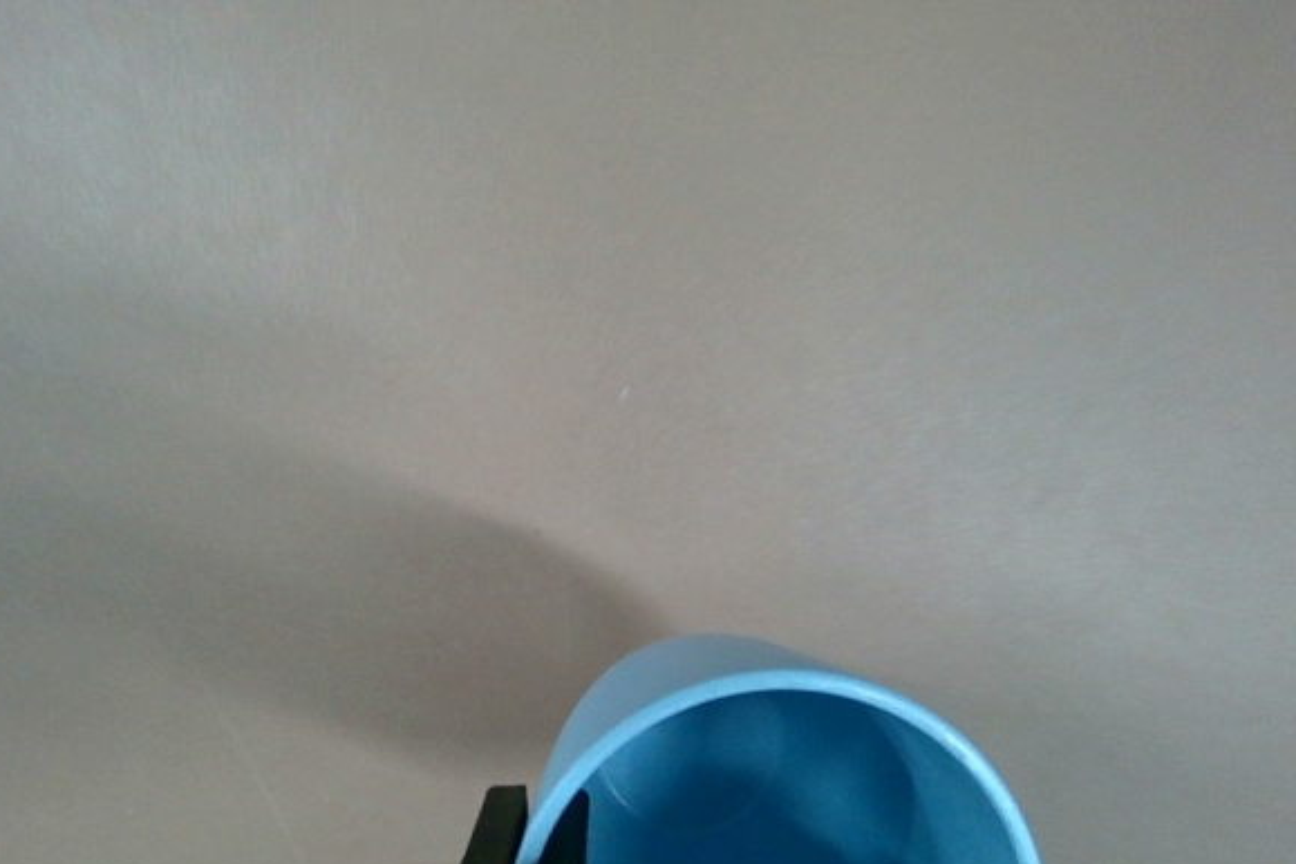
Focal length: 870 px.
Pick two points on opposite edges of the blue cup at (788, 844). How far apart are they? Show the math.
True size ≈ 8.0 cm
Edges: (527, 837), (1037, 851)
Size in the image = √((1037 − 527)² + (851 − 837)²) = 510 px
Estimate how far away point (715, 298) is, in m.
0.244
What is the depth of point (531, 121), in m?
0.236
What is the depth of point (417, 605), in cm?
25.7
